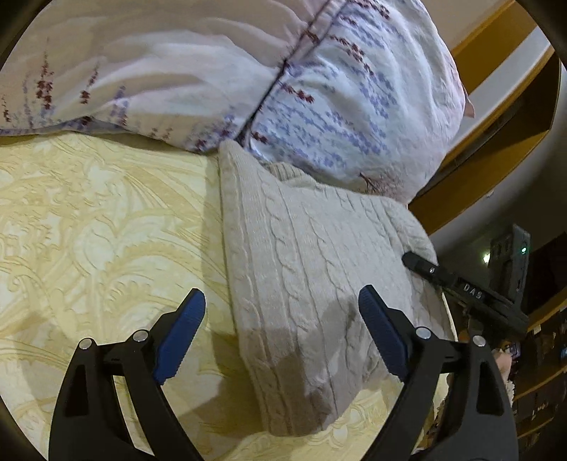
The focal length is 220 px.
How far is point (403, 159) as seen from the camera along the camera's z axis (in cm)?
27.5

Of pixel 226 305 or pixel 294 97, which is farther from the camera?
pixel 294 97

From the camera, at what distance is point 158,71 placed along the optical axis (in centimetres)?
11.9

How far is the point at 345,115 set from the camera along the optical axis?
21.3 centimetres

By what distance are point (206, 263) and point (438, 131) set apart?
1.241 feet

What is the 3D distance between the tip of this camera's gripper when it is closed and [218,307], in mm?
49

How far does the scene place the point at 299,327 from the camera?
0.385 ft

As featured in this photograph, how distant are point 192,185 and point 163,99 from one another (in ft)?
0.278

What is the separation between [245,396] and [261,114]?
0.259 metres

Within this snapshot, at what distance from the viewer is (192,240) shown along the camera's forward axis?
15.5 cm

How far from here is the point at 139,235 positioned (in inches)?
5.13

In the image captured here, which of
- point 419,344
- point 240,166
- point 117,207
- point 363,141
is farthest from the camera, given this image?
point 363,141

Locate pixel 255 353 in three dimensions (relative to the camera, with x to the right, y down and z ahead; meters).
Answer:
(-0.016, 0.072, 0.112)

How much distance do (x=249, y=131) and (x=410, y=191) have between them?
300mm

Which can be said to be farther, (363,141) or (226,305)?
(363,141)

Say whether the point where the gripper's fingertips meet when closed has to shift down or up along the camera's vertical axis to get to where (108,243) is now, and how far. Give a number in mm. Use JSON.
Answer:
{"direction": "up", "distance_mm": 26}

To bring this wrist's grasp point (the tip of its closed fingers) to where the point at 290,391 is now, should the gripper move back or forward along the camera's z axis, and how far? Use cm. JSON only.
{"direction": "back", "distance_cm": 2.9}

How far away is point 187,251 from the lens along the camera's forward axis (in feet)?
0.485

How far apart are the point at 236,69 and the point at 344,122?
5.19 inches

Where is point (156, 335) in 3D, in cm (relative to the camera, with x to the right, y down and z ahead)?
(-4.9, 4.1, 6.6)

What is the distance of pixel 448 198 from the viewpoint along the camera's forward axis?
47.18 inches

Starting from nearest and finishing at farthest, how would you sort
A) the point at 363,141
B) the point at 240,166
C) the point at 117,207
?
the point at 117,207 < the point at 240,166 < the point at 363,141

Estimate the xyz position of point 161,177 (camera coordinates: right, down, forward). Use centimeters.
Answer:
(-10.5, -4.6, 16.4)

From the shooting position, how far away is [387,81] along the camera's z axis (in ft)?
0.627

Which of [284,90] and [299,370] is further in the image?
[284,90]

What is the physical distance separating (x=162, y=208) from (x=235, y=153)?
0.256 ft

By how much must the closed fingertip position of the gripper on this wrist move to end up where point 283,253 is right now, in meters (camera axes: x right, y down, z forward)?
(0.001, -0.020, 0.010)
